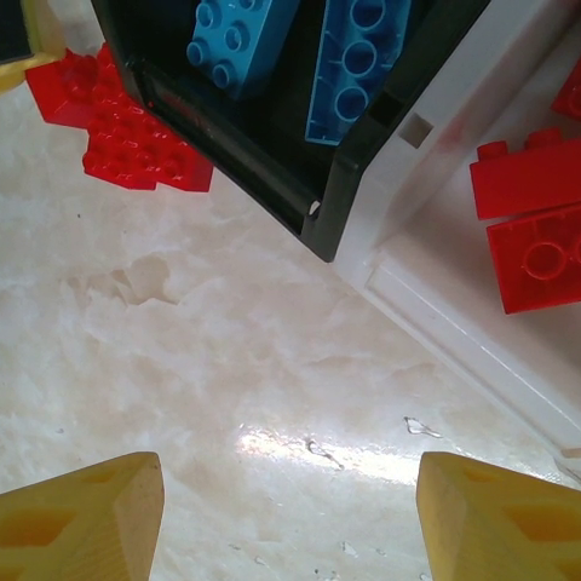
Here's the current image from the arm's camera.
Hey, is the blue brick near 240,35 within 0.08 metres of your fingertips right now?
No.
